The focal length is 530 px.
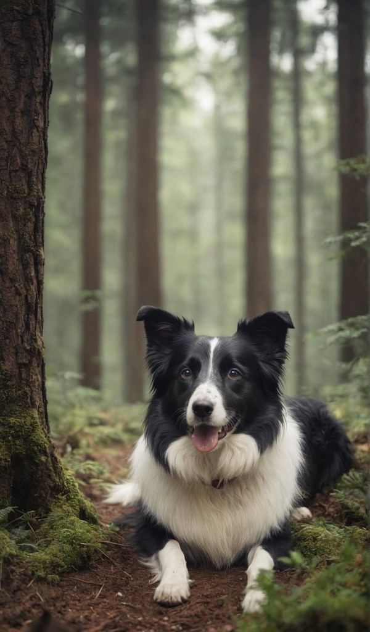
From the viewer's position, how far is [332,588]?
2.92 m

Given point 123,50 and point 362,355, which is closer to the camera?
point 362,355

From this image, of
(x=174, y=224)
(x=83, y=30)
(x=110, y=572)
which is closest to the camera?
(x=110, y=572)

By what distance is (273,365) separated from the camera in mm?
4559

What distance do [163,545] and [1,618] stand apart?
142 cm

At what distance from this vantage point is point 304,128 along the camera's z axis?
20031 millimetres

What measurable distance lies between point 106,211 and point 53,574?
900 inches

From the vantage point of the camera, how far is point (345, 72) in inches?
409

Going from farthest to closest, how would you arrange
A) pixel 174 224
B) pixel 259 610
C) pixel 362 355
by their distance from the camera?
1. pixel 174 224
2. pixel 362 355
3. pixel 259 610

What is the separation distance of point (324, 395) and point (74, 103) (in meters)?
14.7

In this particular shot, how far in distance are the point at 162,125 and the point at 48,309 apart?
10.3 meters

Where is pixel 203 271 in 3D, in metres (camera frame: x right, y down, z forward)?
(1.25, -2.94, 35.03)

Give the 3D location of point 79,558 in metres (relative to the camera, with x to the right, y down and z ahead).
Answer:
(-0.79, 1.80, 3.90)

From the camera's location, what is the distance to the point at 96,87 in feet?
48.0

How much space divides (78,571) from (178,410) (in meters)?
1.39

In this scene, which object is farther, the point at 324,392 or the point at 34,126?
the point at 324,392

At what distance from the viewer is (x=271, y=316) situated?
4.48m

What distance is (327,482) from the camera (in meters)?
5.54

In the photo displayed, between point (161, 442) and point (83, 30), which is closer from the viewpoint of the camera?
point (161, 442)

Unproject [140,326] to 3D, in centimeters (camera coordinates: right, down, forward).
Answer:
(-117, 27, 1399)

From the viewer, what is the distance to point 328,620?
255 centimetres

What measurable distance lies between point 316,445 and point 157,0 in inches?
497

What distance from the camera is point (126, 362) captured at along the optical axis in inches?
763
